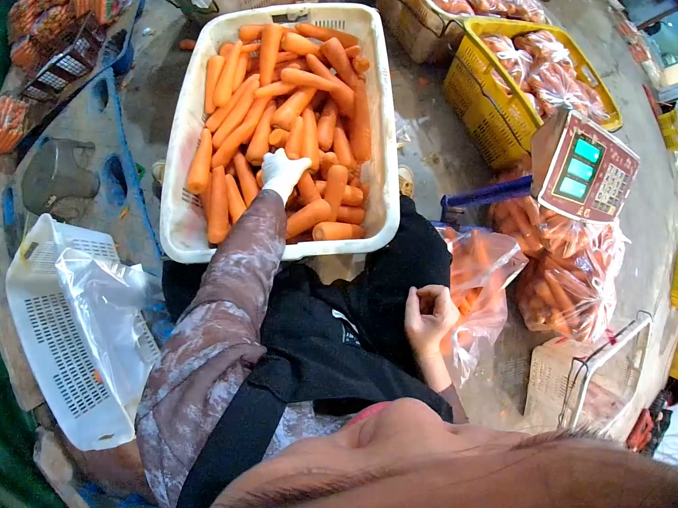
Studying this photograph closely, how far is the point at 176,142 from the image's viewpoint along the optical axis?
1.611 ft

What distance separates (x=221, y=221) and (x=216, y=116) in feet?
0.905

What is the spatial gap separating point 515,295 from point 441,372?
0.634 meters

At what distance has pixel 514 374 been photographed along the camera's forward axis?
2.942 ft

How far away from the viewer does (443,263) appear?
47.0 cm

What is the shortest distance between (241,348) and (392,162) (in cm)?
42.0

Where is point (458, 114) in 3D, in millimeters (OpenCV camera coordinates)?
(438, -515, 872)

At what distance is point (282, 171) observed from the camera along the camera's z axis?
54.0 cm

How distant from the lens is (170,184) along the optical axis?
48.2 centimetres

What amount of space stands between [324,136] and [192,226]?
0.391m

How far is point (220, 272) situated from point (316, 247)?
0.604ft

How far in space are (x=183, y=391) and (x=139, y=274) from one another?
61.8cm

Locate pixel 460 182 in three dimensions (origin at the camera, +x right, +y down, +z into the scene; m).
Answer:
(0.413, -0.248, 0.877)

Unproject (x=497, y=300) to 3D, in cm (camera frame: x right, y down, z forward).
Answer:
(42.3, 11.9, 65.8)

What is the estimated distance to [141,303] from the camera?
0.606 meters

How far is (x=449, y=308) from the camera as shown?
0.377 meters

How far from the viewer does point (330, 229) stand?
585 mm

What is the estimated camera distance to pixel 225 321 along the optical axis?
10.35 inches
